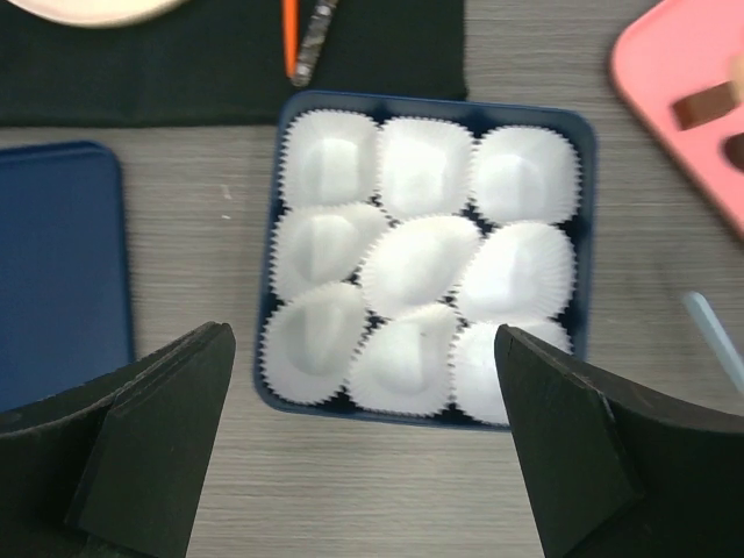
Q1. How far am I from the navy box seen at (479, 116), measured at the fingertips? Report lengths in inches. Digits only.
A1. 7.3

Q2. Would a 17 in advance of the TCP along its approach vector fall short of the pink tray seen at (678, 51)? Answer yes or no.
A2. No

Q3. Robot, how far forward along the approach axis is the chocolate seen at (706, 105) from your fingertips? Report lengths in inches. Digits only.
A3. 7.6

